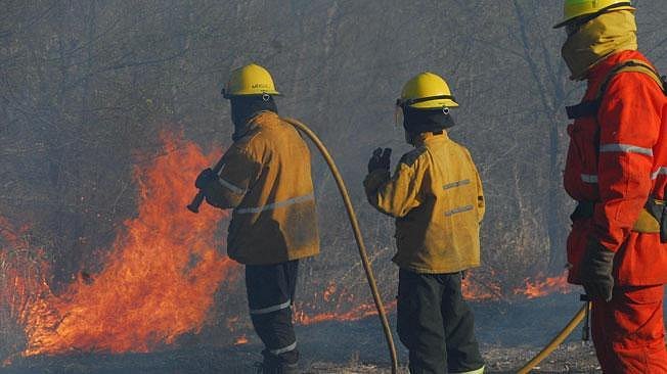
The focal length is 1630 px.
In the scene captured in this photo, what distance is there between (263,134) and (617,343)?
14.5 ft

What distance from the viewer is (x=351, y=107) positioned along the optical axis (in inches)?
911

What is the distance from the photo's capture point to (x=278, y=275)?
11000 millimetres

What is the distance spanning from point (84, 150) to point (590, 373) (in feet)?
33.7

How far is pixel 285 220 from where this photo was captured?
1105 cm

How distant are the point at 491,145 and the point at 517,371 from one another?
12.7 m

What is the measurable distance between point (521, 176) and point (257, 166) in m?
12.9

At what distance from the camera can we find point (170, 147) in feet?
66.3

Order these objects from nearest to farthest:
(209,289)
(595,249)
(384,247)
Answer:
(595,249) < (209,289) < (384,247)

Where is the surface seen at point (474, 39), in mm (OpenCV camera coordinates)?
(1988, -2089, 23062)

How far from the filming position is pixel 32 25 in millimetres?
19891

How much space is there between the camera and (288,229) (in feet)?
36.3

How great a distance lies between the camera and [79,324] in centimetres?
1614

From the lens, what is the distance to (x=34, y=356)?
15.4m

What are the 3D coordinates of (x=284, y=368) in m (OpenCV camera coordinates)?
(-0.32, 1.21, 10.87)

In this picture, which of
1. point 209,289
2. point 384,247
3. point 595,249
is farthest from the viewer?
point 384,247

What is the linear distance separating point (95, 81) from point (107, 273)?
393cm

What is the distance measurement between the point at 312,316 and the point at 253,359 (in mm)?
5773

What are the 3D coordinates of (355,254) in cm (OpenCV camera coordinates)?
(28, 87, 2075)

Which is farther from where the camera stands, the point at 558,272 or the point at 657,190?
the point at 558,272

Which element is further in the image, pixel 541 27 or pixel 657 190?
pixel 541 27

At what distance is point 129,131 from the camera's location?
65.3 feet
